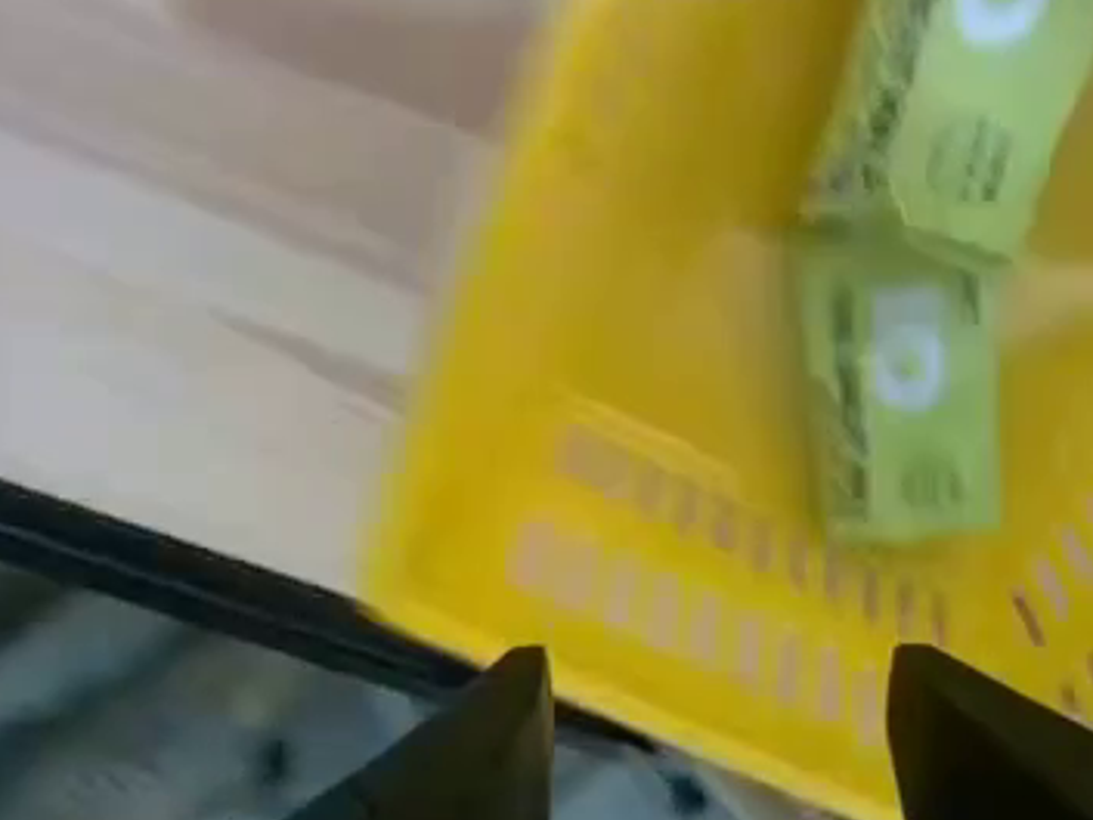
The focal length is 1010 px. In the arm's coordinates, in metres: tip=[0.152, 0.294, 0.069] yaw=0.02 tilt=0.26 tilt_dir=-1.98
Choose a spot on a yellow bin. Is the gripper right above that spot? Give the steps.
Yellow bin: at (964, 567)
Spot straight below the gripper: (763, 381)
Error right in the picture ≈ 0.039 m
Error up in the picture ≈ -0.032 m
Picture right, in the arm's axes = (cos(yaw), sin(yaw)) = (cos(0.02), sin(0.02)) = (1.000, 0.020)
Picture up, in the arm's axes = (-sin(yaw), cos(yaw)) = (-0.020, 1.000)
Move = error right × picture right + error up × picture up = 0.039 × (1.000, 0.020) + (-0.032) × (-0.020, 1.000) = (0.040, -0.031) m
New position = tip + move = (0.152, 0.294) + (0.040, -0.031) = (0.192, 0.263) m
Length of the move = √(0.040² + (-0.031)²) = 0.051 m
Lined up (within 0.02 m)? 0.051 ≥ 0.02, so no
